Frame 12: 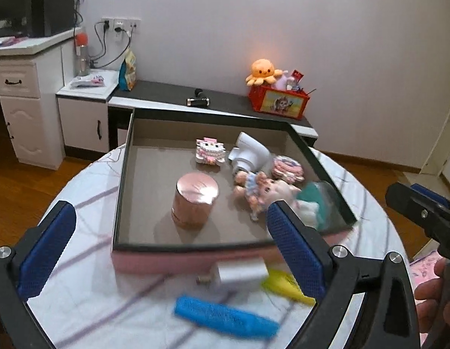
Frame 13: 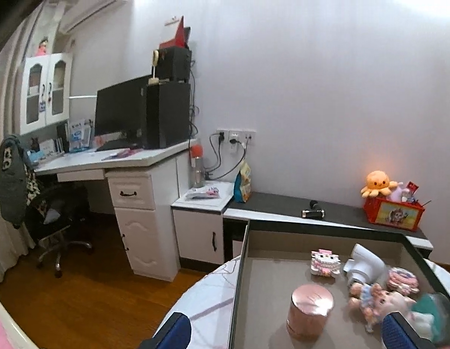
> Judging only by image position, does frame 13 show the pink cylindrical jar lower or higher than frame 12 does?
lower
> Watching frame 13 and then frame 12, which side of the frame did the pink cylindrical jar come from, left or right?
right
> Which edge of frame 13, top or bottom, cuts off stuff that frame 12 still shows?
bottom
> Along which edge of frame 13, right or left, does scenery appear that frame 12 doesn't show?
left
